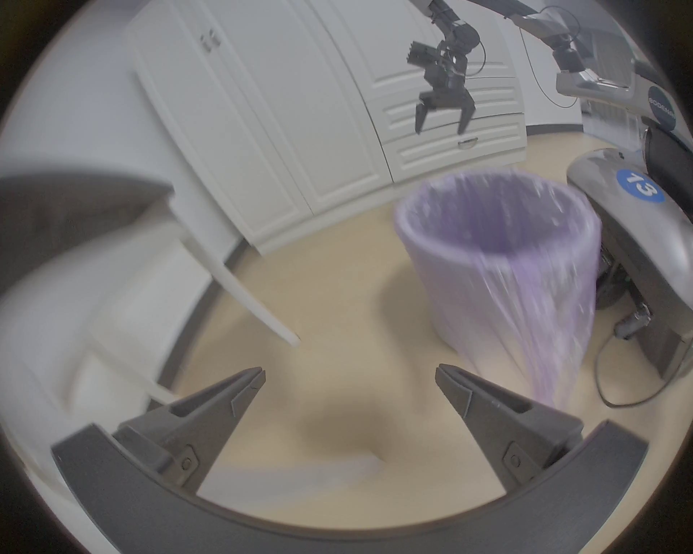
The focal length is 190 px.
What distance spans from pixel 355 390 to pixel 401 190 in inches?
32.16

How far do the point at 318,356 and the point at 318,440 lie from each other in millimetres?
175

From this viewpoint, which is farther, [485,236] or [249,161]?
[249,161]

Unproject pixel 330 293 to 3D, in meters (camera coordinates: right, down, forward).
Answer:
(-0.041, 0.045, 0.530)

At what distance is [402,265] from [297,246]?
1.732 feet

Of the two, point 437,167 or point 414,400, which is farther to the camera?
point 437,167

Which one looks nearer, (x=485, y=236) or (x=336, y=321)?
(x=485, y=236)

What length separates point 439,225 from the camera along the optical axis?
10.38 inches

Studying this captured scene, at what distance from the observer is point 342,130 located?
0.614 meters

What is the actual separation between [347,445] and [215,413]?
304 millimetres

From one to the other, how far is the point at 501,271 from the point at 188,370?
0.881 meters

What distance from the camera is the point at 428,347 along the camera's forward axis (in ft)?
1.040

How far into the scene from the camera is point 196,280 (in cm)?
76.5

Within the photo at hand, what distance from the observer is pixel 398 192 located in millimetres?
801

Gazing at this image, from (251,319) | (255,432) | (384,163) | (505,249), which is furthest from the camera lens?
(384,163)

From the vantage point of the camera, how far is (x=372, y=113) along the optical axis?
22.43 inches

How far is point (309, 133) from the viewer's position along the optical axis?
2.018 ft

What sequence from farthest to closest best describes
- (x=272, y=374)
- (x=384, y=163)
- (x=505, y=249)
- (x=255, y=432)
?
(x=384, y=163) → (x=272, y=374) → (x=255, y=432) → (x=505, y=249)

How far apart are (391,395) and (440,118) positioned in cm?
94.9

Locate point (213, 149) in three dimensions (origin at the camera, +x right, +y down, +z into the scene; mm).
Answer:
(-569, -558, 601)

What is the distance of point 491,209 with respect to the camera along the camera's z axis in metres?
0.237

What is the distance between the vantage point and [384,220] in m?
0.710

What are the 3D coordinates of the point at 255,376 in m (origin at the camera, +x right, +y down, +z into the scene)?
(-0.045, 0.049, 0.082)
